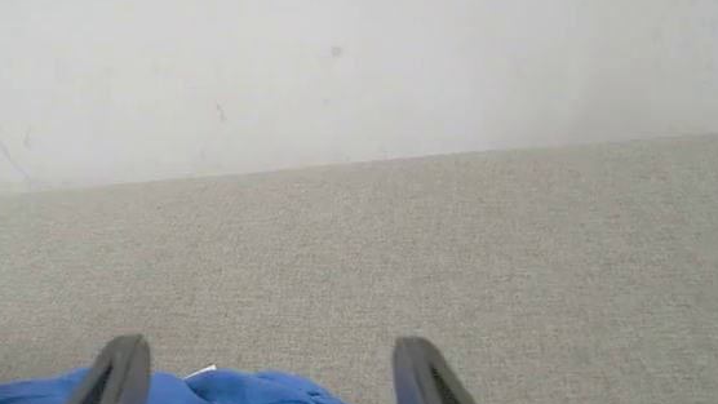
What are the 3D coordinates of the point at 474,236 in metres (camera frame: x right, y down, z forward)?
(0.068, 0.022, 0.393)

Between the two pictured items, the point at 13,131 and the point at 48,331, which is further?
the point at 13,131

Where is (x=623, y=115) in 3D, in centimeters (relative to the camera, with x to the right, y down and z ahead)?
(23.9, -7.7, 62.7)

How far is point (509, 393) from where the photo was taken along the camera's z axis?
288 mm

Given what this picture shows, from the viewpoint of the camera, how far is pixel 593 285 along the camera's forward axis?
34.6 centimetres

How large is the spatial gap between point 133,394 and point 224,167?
60.6 cm

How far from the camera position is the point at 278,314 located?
34.4 cm

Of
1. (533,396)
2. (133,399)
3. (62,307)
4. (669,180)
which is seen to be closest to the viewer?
(133,399)

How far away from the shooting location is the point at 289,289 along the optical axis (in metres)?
0.362

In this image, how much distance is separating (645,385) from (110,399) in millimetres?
264

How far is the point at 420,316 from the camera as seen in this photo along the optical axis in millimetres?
333

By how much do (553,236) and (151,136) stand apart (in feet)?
1.467

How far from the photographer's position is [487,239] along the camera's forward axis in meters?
0.389

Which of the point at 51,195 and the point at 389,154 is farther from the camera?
the point at 389,154

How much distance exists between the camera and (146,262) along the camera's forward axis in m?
0.403

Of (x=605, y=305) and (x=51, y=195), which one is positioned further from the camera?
(x=51, y=195)

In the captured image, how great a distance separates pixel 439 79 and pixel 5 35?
42.7 cm

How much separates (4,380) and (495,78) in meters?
0.478

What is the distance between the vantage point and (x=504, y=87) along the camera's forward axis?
618 mm

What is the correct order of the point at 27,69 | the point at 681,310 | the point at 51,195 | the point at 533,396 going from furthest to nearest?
the point at 27,69
the point at 51,195
the point at 681,310
the point at 533,396

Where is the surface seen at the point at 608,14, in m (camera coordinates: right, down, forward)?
(0.205, -0.153, 0.576)

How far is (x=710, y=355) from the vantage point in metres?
0.301

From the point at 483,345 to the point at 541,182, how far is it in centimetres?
16.9
